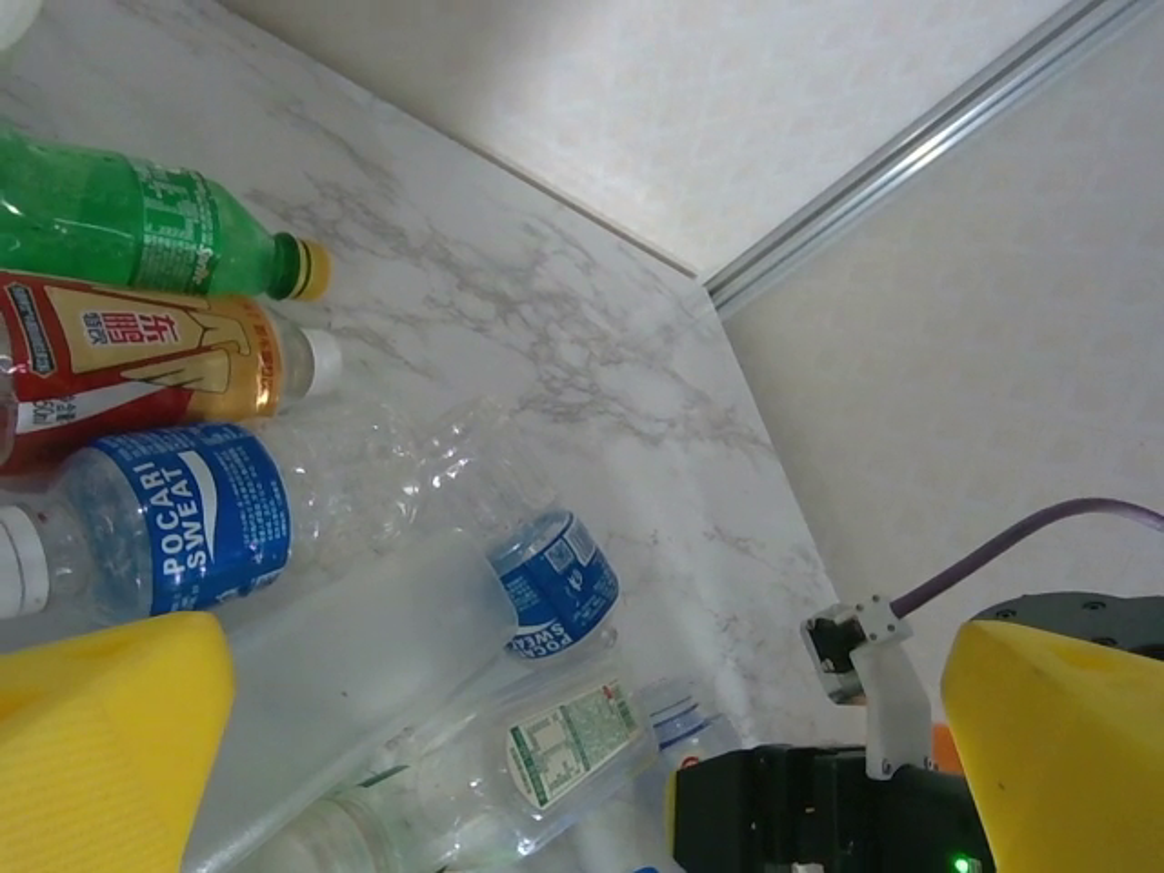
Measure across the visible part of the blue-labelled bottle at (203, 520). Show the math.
Physical span ≈ 5.9 cm
Edges: (189, 426), (217, 604)
Span in pixels = √((217 − 189)² + (604 − 426)²) = 180 px
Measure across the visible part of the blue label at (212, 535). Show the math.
Physical span ≈ 5.8 cm
Edges: (175, 428), (233, 597)
Span in pixels = √((233 − 175)² + (597 − 428)²) = 179 px
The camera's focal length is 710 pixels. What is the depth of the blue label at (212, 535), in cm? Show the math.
Distance = focal length × physical span / span in pixels = 710 × 5.8 / 179 = 23.0 cm
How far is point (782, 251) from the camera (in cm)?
82.7
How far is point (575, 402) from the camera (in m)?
0.52
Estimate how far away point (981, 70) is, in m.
0.69
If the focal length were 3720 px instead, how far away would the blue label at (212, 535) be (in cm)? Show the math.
Distance = focal length × physical span / span in pixels = 3720 × 5.8 / 179 = 120.5 cm
